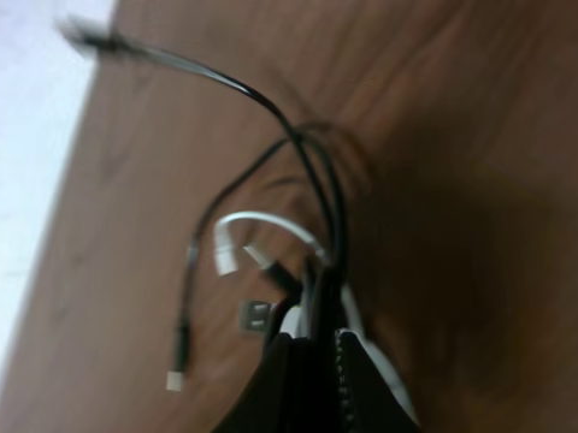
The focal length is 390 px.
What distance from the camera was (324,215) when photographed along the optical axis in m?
0.19

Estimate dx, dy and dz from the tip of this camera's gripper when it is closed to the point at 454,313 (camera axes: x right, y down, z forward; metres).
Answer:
(0.058, 0.004, 0.052)

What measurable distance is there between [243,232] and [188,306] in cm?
7.8

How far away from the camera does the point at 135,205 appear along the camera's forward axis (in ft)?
1.11

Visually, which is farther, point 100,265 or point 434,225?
point 100,265

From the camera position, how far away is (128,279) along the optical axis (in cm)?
34.2

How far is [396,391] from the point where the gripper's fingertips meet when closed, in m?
0.09

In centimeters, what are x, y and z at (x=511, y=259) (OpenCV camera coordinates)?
(7.9, 1.5, 13.3)

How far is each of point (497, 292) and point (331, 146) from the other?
10.1cm

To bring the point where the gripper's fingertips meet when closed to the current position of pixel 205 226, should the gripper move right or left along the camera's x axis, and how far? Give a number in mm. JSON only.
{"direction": "left", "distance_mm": 61}

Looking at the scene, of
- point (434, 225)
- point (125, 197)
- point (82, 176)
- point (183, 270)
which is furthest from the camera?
point (82, 176)

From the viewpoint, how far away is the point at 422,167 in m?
0.16

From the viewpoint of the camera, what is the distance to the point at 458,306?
146mm

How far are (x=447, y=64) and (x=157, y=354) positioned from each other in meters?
0.28

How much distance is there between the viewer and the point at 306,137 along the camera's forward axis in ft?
0.68

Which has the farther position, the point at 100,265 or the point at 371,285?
the point at 100,265

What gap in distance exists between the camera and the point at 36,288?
522mm

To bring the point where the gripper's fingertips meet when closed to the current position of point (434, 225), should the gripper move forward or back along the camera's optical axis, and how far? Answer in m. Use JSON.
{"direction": "forward", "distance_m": 0.059}

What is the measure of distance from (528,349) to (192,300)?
0.682 ft

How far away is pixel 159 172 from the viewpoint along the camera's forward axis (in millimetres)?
313

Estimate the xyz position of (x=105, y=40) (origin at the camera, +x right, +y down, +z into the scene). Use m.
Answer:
(-0.183, -0.177, 0.404)

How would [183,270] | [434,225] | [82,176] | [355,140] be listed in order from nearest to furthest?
1. [434,225]
2. [355,140]
3. [183,270]
4. [82,176]

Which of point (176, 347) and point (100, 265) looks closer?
point (176, 347)

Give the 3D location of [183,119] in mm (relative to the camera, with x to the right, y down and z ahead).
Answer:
(-76, -71, 292)

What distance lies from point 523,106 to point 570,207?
0.04 metres

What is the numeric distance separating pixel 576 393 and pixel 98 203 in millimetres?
398

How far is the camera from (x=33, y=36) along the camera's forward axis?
1.231 ft
